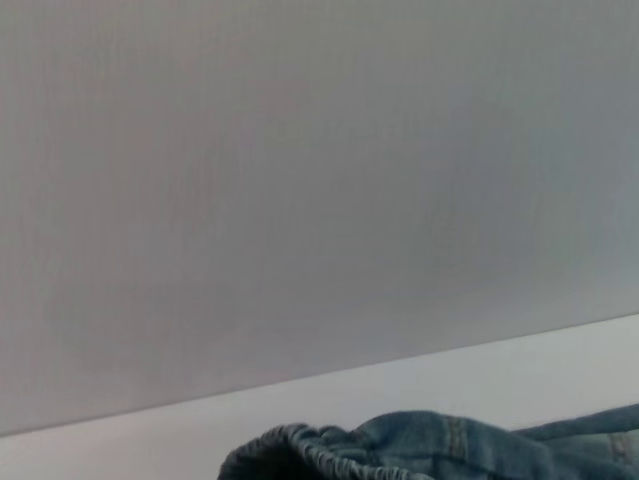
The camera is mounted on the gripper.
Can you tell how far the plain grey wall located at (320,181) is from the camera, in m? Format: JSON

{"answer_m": 0.332}

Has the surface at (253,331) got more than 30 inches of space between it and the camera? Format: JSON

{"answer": false}

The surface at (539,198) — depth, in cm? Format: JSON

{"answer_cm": 40.8}

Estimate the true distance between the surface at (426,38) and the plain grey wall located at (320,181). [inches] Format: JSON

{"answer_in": 3.6}

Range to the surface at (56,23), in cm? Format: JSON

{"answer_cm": 24.3}

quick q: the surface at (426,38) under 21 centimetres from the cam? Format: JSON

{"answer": false}

